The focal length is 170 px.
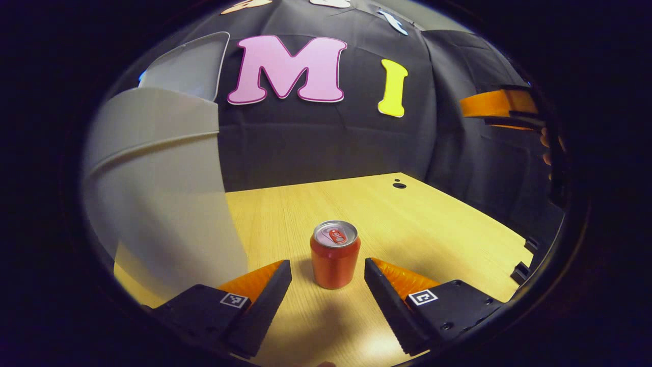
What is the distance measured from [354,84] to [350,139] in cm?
23.3

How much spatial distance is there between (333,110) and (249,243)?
0.498 m

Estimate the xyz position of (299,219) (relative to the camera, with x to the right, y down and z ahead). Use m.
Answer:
(-0.071, 0.091, 0.418)

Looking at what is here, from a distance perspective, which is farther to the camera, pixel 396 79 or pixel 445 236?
pixel 396 79

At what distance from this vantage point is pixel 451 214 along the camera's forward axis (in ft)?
1.380

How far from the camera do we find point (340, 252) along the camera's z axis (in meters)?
0.178

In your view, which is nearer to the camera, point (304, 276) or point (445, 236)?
point (304, 276)

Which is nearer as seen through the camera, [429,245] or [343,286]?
[343,286]

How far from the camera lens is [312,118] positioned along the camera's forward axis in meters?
0.467

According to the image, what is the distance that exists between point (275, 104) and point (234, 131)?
158 mm

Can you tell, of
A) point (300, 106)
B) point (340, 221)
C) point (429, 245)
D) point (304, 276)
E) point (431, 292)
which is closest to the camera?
point (431, 292)

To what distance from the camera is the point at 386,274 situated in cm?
10.3

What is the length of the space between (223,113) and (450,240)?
0.761 metres

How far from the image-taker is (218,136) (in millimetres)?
402

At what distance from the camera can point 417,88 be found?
1.646 ft

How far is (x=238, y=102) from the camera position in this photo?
0.366 metres

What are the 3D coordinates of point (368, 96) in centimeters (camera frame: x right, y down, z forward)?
(15.1, -37.5, 47.6)

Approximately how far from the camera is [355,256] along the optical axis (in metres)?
0.193

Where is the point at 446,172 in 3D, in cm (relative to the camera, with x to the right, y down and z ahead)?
(61.8, -9.7, 66.5)

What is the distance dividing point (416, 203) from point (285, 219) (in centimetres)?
42.8

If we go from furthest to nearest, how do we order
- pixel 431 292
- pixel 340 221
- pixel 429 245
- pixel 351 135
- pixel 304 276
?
pixel 351 135 > pixel 429 245 > pixel 304 276 > pixel 340 221 > pixel 431 292

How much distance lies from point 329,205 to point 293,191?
0.148 metres

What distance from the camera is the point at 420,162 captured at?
0.724m
